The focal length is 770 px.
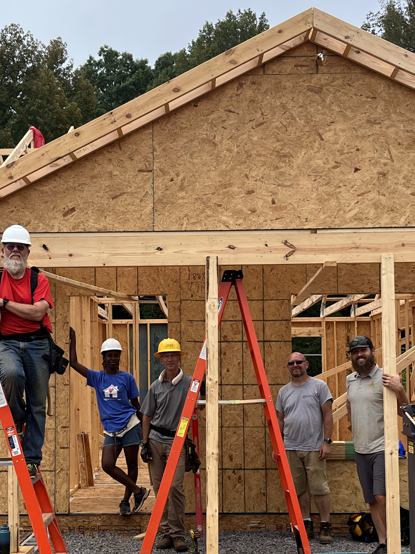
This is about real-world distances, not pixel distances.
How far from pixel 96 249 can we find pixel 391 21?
27913 millimetres

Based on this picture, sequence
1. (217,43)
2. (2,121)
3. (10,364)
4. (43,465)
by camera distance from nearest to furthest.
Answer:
1. (10,364)
2. (43,465)
3. (2,121)
4. (217,43)

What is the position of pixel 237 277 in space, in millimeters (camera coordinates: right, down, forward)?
(264, 7, 6765)

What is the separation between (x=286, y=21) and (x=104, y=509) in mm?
5474

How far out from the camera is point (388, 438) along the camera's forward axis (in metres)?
6.63

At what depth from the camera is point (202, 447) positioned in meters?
8.48

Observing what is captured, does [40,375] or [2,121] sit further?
[2,121]

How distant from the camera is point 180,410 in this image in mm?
7600

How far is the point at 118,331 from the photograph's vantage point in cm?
1618

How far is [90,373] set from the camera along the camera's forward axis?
8.90m

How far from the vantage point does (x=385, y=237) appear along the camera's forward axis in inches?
277

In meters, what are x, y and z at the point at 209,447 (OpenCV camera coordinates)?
(0.02, 1.46, 6.55)

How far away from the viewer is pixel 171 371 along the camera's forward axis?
763 centimetres

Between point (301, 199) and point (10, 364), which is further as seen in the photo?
point (301, 199)

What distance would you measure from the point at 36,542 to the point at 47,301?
3.06 meters

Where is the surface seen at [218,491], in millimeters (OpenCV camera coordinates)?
(98, 1960, 6997)

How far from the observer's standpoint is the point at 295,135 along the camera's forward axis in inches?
281

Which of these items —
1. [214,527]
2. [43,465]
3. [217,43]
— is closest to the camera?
[214,527]

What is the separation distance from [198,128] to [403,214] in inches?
79.4

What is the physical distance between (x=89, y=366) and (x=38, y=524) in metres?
6.74

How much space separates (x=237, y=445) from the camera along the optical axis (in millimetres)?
8582

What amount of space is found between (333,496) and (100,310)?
22.8ft
